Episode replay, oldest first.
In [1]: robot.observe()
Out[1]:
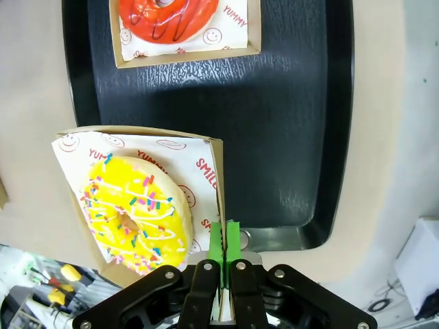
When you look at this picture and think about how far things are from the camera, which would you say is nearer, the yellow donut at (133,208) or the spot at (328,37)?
the yellow donut at (133,208)

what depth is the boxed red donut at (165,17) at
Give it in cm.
17.4 centimetres

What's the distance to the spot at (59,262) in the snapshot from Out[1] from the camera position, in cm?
64.1 centimetres

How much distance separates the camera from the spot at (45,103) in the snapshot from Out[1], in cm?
26.7 centimetres

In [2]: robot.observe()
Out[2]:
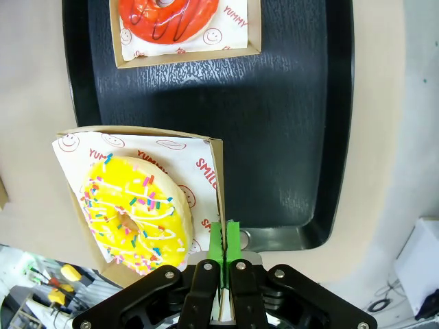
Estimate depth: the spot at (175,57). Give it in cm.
20.7 centimetres

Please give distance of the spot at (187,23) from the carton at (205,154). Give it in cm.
12.3 centimetres

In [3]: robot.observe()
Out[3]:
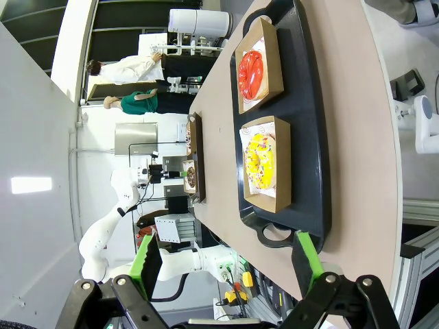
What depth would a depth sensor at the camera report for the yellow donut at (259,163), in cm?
41.4 centimetres

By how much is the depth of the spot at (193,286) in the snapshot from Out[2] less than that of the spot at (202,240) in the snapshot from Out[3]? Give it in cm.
179.5 centimetres

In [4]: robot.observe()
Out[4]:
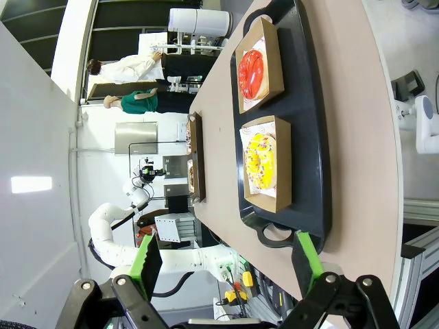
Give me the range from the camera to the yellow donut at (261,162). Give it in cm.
40.7 centimetres

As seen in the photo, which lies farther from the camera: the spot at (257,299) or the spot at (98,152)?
the spot at (98,152)

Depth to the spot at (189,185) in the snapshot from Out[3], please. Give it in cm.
109.7 centimetres

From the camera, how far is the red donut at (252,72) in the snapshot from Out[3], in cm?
41.3 centimetres

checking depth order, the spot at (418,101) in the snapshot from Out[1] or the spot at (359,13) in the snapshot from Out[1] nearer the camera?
the spot at (359,13) in the snapshot from Out[1]

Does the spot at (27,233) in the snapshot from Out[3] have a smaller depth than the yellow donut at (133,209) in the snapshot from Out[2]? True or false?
false

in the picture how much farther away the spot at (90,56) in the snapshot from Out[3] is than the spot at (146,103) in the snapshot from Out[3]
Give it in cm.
110.8 centimetres

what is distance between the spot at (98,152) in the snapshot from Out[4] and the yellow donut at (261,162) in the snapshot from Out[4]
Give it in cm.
456.4 centimetres

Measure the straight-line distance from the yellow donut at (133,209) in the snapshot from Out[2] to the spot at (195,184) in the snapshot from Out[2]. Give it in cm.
4.1 centimetres

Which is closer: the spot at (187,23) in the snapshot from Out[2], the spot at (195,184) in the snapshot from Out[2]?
the spot at (195,184) in the snapshot from Out[2]

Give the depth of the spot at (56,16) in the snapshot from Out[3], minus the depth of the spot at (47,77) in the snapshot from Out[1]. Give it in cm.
309.8 centimetres

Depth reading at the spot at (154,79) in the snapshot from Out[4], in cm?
248.6 centimetres

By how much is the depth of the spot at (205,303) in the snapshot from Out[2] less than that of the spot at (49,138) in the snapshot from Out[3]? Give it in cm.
292.6 centimetres

